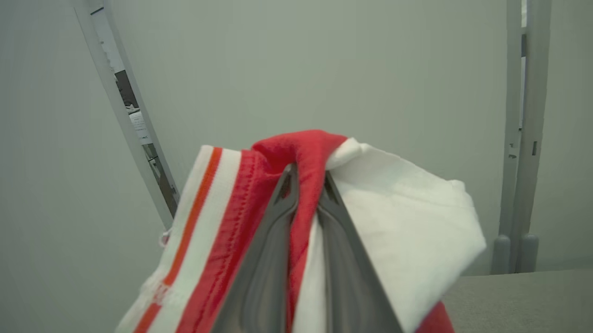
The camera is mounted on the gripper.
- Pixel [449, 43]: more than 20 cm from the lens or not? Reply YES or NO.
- YES.
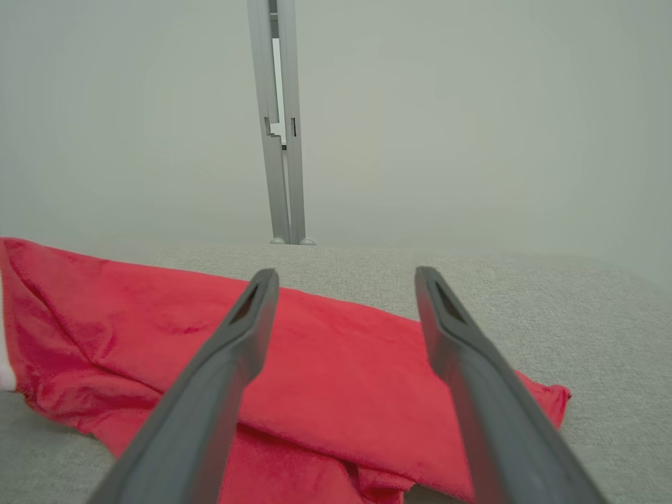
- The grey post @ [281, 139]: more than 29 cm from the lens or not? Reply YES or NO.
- YES.
